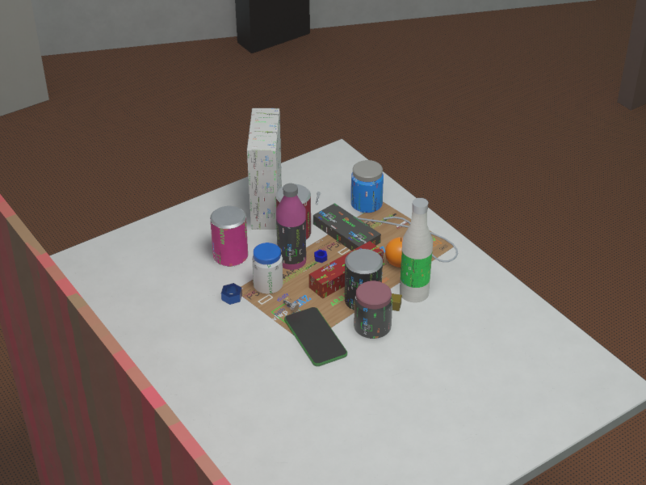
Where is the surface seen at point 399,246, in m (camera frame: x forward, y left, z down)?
(2.345, -0.157, 0.009)

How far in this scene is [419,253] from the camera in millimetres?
2214

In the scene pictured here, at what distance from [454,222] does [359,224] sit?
1512 millimetres

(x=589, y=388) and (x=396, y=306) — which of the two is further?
(x=396, y=306)

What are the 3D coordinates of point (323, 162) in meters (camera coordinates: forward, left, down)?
(2.673, -0.001, -0.189)

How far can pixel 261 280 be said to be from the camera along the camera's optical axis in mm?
2288

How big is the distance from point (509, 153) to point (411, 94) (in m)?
0.537

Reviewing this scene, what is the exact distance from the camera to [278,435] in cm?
202.8

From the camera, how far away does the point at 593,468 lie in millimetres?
3090

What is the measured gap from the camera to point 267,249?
227.9cm

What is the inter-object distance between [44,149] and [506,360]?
2565mm

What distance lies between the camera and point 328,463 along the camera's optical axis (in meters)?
1.979

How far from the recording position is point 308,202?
7.844ft

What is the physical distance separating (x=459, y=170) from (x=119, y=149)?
4.151ft

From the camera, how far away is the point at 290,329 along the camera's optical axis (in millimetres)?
2232

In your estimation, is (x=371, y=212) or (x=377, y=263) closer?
(x=377, y=263)

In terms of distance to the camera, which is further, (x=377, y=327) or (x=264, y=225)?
(x=264, y=225)
